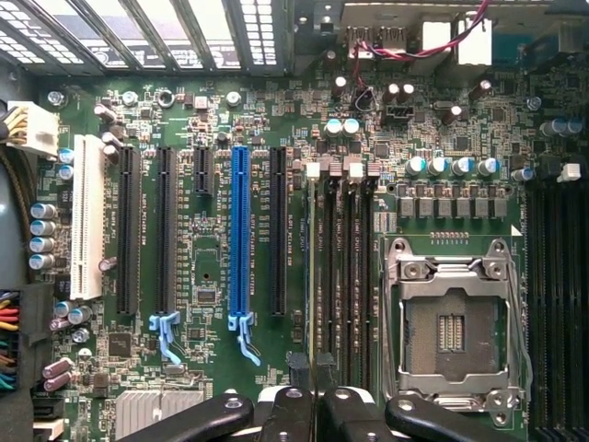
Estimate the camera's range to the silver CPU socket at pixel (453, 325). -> Relative to the camera, the silver CPU socket at pixel (453, 325) sits at a depth of 20.1 cm.
